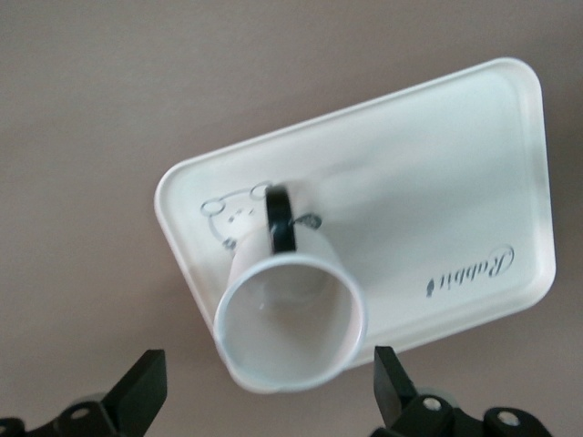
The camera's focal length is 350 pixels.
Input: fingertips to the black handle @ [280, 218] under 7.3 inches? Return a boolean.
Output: true
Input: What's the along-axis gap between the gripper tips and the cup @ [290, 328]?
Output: 5 inches
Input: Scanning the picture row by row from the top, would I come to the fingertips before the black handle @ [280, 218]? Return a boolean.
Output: false
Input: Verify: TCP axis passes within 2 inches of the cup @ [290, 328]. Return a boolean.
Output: true
